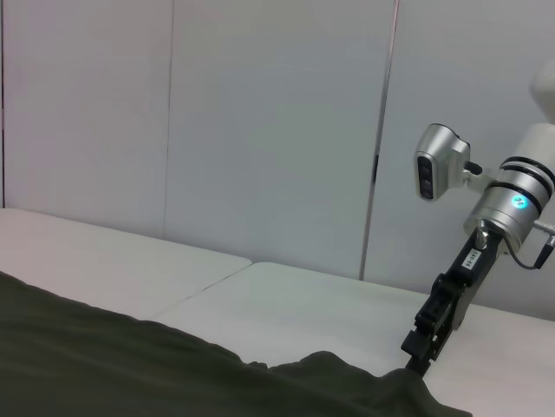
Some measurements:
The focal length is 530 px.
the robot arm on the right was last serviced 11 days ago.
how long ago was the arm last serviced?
11 days ago
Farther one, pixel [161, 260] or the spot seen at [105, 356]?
Pixel [161, 260].
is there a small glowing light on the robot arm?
yes, there's a small blue-green light glowing on it.
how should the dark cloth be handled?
pinch an edge and lift it slowly
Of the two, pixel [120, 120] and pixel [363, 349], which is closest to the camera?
Pixel [363, 349].
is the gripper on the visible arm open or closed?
it looks closed, with its tip down at the edge of the cloth.
